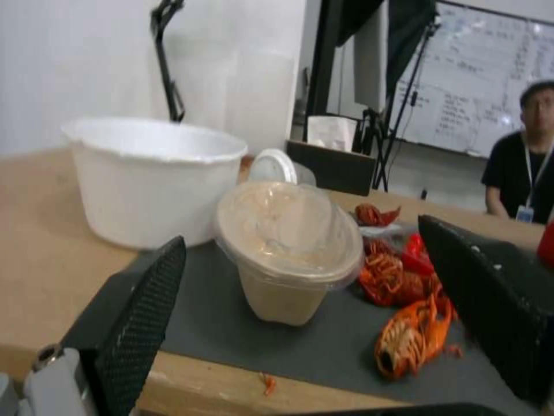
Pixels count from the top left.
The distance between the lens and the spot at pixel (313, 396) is 0.210m.
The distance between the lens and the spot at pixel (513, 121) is 2.426m.
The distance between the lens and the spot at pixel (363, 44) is 1.389m.
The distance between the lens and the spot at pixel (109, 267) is 0.300m.
